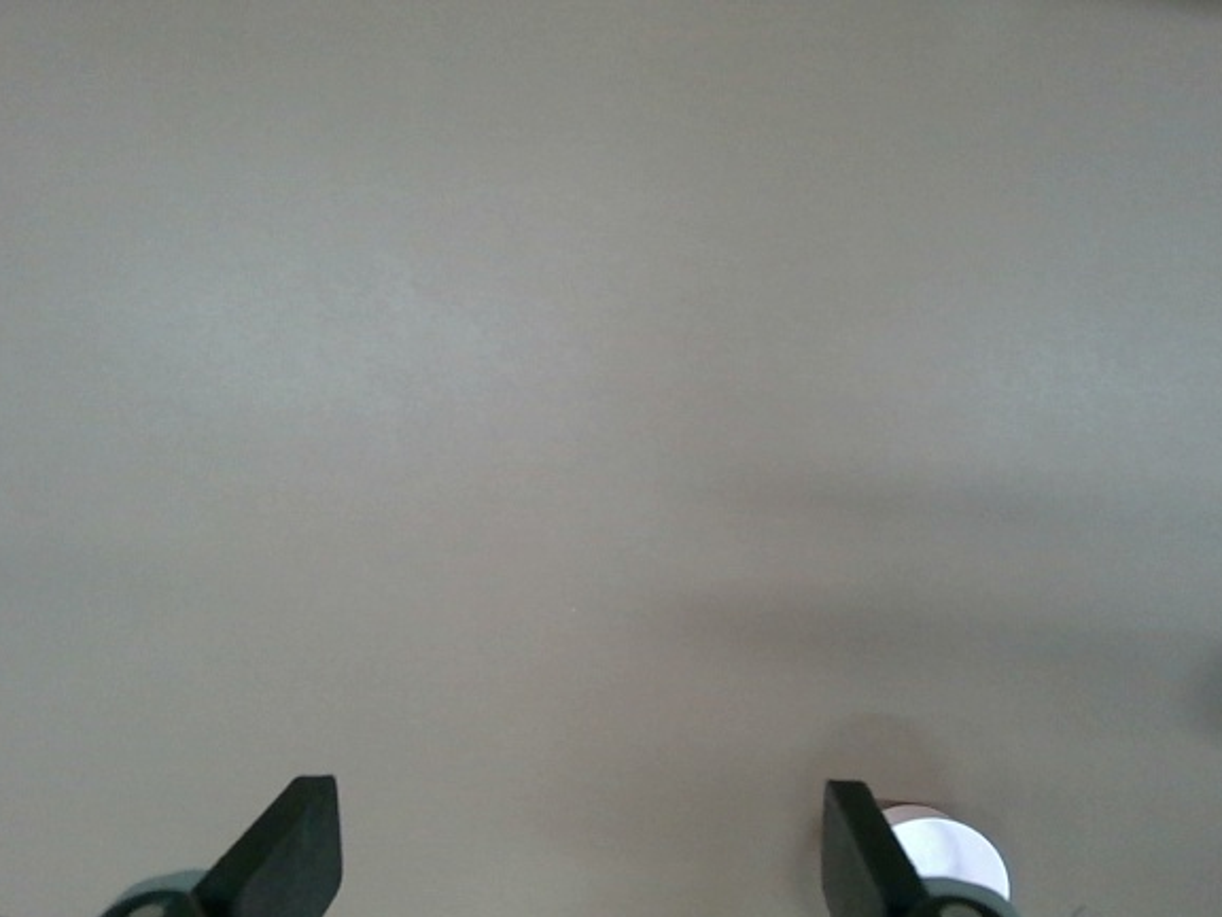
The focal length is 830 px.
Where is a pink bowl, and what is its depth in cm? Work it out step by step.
Position in the image: (949, 854)
Opposite edges: (936, 879), (962, 824)
Size in pixels = sqrt((962 - 936)**2 + (879 - 824)**2) = 61 px
True size ~ 4.3 cm
Distance from the camera = focal length * true size / size in pixels = 830 * 4.3 / 61 = 58.5 cm
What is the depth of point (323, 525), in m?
0.590
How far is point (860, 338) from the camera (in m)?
0.576
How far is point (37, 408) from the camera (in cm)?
57.8
